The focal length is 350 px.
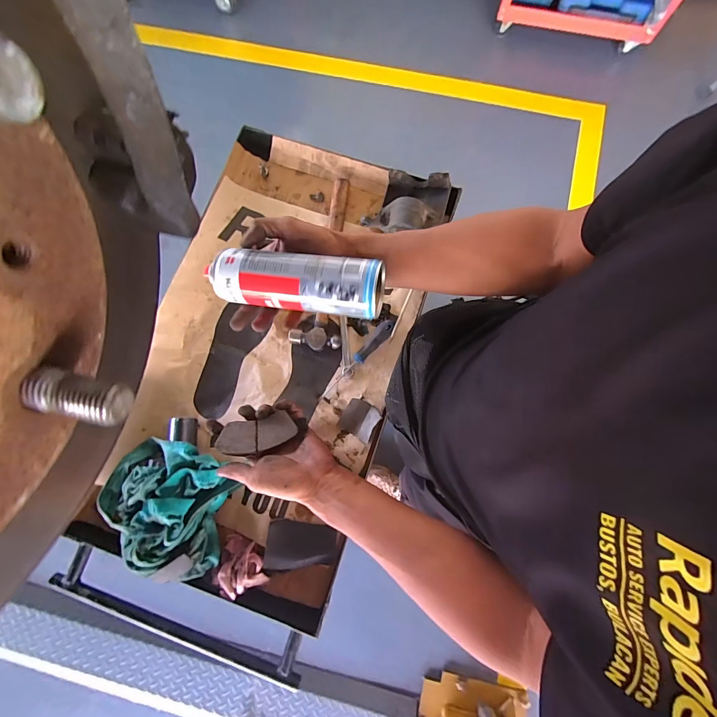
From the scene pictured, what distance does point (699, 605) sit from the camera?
0.15 metres

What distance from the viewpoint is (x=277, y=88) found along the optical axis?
1747 millimetres

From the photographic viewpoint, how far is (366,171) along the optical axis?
2.243ft

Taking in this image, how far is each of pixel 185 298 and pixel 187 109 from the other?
1.78m

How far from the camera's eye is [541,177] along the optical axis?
1.93 m

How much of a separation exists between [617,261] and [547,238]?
0.526ft

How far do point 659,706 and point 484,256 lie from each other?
1.171 feet

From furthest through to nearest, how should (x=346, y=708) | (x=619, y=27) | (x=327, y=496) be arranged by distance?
(x=619, y=27) → (x=346, y=708) → (x=327, y=496)

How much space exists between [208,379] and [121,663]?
1.30m

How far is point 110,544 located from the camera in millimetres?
555

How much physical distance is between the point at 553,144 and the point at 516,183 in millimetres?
268

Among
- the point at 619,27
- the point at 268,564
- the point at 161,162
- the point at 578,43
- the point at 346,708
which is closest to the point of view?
the point at 161,162

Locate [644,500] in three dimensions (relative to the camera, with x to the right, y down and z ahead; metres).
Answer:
(0.145, 0.072, 0.178)

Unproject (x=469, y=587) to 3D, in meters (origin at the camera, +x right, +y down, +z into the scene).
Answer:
(0.105, 0.217, 0.330)

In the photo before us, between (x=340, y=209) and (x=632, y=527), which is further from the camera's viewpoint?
(x=340, y=209)

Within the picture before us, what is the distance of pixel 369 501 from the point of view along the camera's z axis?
0.39 meters

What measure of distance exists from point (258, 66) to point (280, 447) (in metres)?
2.01

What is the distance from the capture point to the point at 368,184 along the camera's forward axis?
0.70m

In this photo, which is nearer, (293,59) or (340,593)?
(340,593)

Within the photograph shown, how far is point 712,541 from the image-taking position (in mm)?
152

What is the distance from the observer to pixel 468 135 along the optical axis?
5.871ft

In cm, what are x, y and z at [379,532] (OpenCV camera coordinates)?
(2.3, 18.7, 37.4)

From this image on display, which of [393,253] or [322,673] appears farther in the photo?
[322,673]
